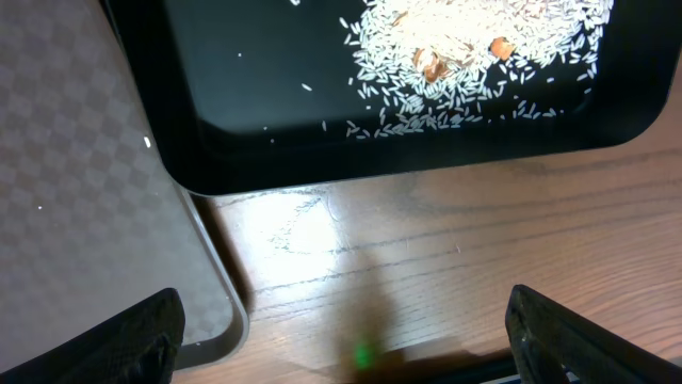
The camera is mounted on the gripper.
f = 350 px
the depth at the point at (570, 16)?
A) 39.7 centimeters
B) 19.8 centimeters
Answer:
B
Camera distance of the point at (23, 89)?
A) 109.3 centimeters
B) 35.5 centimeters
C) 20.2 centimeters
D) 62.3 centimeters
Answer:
C
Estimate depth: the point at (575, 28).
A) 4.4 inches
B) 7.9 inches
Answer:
B
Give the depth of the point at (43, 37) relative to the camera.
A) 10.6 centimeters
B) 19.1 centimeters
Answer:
B
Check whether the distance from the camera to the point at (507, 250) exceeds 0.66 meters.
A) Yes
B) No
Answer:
B
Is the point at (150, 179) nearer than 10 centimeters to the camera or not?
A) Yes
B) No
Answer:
B
